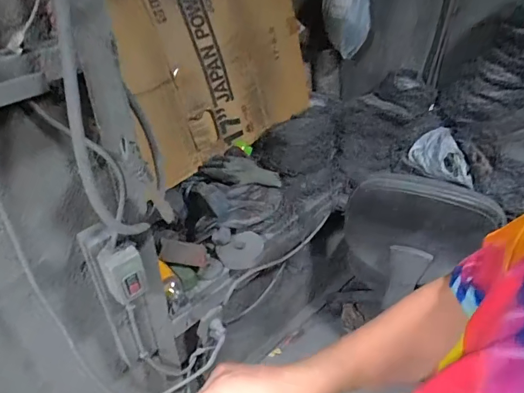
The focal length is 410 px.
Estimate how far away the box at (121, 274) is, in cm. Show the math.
Opposite edges: (107, 248), (125, 305)
True size ≈ 10.5 cm
Size in the image = √((125 − 107)² + (305 − 248)²) = 60 px
Distance = focal length × true size ÷ size in the image = 410 × 10.5 ÷ 60 = 71.8 cm
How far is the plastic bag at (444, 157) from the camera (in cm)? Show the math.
Opposite edges: (407, 162), (467, 162)
True size ≈ 16.8 cm
Size in the image = 467 − 407 = 60 px
Distance = focal length × true size ÷ size in the image = 410 × 16.8 ÷ 60 = 114.8 cm
